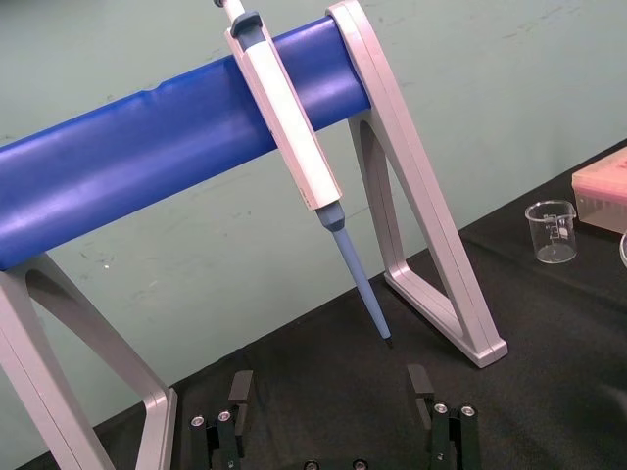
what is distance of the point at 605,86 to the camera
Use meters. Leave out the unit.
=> 0.801
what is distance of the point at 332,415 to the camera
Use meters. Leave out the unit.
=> 0.291
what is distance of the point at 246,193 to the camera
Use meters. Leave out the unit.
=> 0.659
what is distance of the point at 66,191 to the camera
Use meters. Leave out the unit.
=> 0.252
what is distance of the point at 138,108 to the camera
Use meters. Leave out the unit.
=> 0.252
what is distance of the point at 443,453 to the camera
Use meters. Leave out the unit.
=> 0.117
